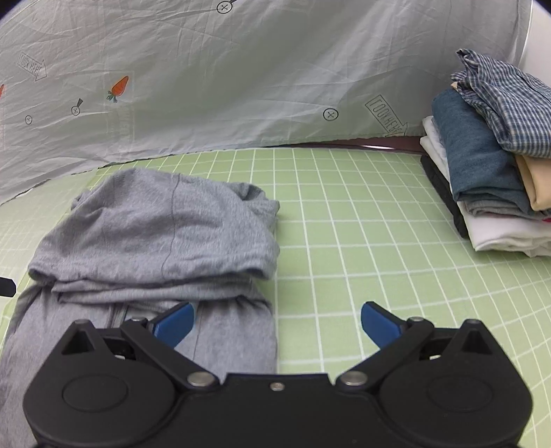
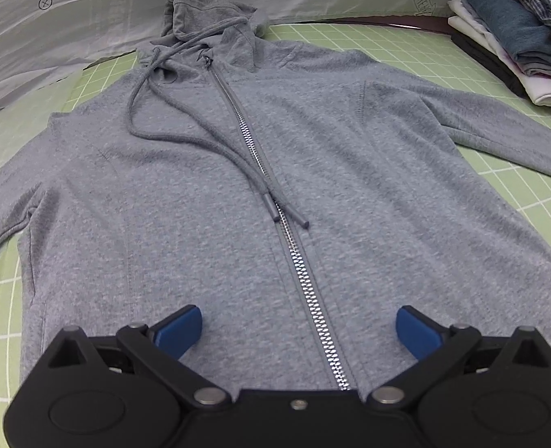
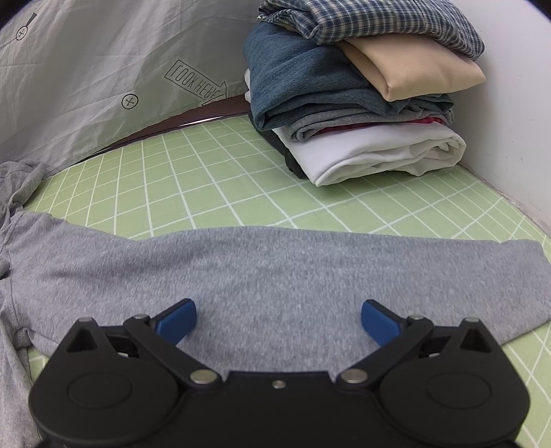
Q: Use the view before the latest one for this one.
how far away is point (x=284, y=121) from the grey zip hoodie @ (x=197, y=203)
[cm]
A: roughly 10.0 cm
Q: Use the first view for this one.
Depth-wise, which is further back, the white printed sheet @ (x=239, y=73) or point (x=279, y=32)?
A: the white printed sheet @ (x=239, y=73)
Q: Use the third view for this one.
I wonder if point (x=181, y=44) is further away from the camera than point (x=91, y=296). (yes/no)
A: yes
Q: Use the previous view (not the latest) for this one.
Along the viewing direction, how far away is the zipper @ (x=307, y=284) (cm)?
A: roughly 16.0 cm
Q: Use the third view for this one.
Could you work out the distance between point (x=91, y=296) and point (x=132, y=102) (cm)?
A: roughly 33.6 cm
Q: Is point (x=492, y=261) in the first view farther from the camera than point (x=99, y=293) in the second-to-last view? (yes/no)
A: yes
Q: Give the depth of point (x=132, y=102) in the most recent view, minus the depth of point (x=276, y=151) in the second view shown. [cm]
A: 10.2 cm
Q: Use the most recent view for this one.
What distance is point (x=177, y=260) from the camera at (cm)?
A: roughly 17.0 cm
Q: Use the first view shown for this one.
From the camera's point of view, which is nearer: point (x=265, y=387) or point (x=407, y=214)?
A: point (x=265, y=387)
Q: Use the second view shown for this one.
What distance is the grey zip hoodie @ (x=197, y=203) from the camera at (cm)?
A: roughly 19.4 cm
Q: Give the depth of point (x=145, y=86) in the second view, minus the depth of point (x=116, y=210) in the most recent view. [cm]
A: 5.9 cm
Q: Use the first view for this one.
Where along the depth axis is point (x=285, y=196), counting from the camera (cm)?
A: roughly 38.7 cm
